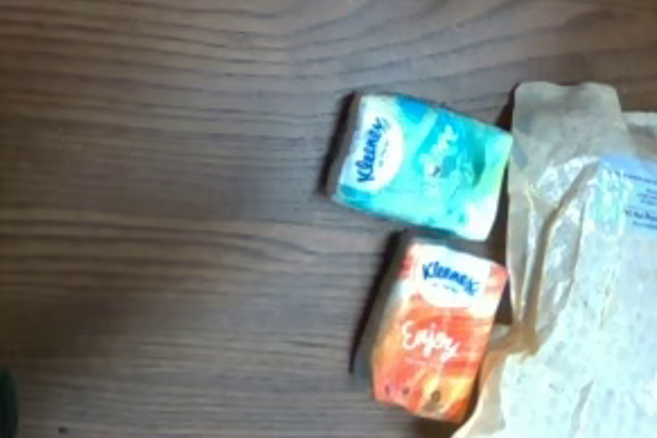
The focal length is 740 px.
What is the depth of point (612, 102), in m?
0.35
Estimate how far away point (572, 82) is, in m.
0.37
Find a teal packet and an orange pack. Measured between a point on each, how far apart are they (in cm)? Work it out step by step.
Teal packet: pixel (416, 172), depth ≈ 32.7 cm
Orange pack: pixel (430, 323), depth ≈ 33.2 cm
Difference across the image ≈ 6.9 cm
Depth difference = 33.2 − 32.7 = 0.5 cm
Distance = √(difference across the image² + depth difference²) = √(6.9² + 0.5²) = 6.9 cm
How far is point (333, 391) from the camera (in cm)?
35.0
